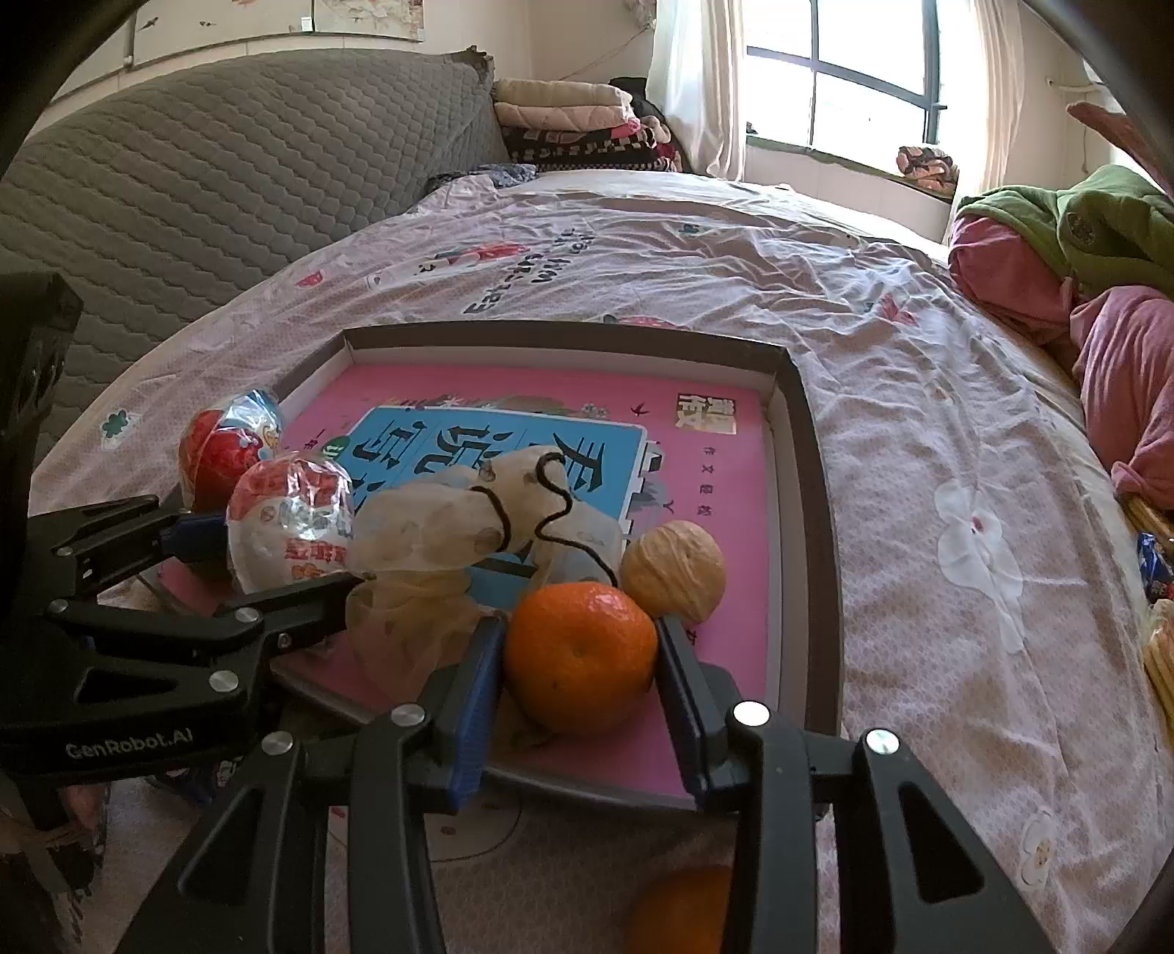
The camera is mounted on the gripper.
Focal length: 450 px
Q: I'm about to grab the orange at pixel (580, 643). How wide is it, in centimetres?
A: My estimate is 3.6 centimetres.
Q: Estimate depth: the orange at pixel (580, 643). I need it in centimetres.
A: It's about 9.9 centimetres away.
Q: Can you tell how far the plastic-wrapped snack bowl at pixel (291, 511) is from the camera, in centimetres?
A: 12.8 centimetres.
